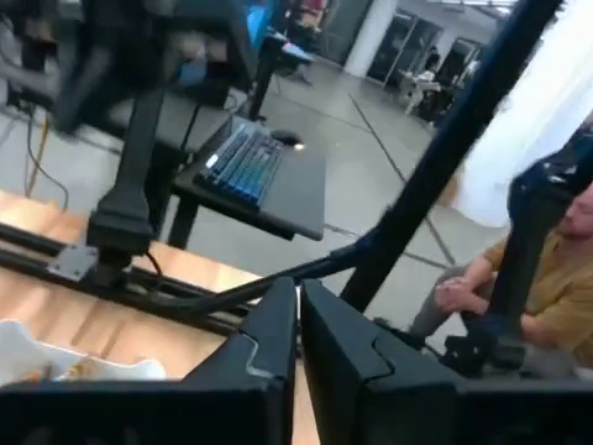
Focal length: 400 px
Calculate the distance from the keyboard at (246, 162) to the seated person at (554, 291).
A) 2.364 m
B) 0.757 m
C) 1.338 m
Answer: C)
Is the keyboard at (246, 162) nearer the camera than the seated person at (554, 291), or is it the reverse?
A) the seated person
B) the keyboard
Answer: B)
If I'm looking through this camera, how far away is point (272, 169)?
A) 1.034 m
B) 0.503 m
Answer: A)
does point (592, 302) sit closer to the lens than point (449, 42) does
A) Yes
B) No
Answer: A)
From the camera, how far is point (389, 213)?
A) 0.536 m
B) 0.862 m
C) 0.333 m
D) 0.207 m
Answer: A)
the depth at point (15, 245)?
A) 1.158 m
B) 0.587 m
Answer: B)
For my depth test, please say which of point (507, 58) and point (392, 24) is the farther object.
A) point (507, 58)
B) point (392, 24)
Answer: B)
